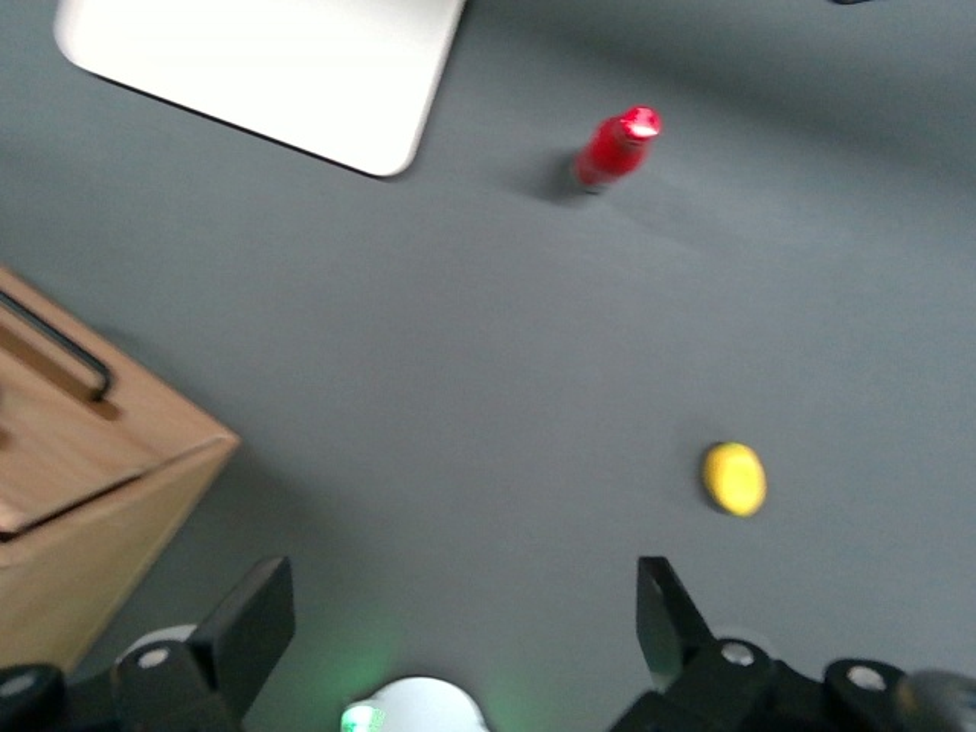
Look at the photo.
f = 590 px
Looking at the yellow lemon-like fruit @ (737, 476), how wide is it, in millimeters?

I'd put it at 68 mm.

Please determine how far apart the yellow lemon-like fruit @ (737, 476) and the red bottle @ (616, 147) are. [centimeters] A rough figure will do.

Roughly 38 cm in a straight line.

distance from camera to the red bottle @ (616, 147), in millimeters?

Approximately 503 mm.

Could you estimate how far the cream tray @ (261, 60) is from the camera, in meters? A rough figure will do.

The camera is 0.62 m from the cream tray @ (261, 60).

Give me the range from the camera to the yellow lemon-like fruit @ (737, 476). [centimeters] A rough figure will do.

It's roughly 65 cm from the lens.

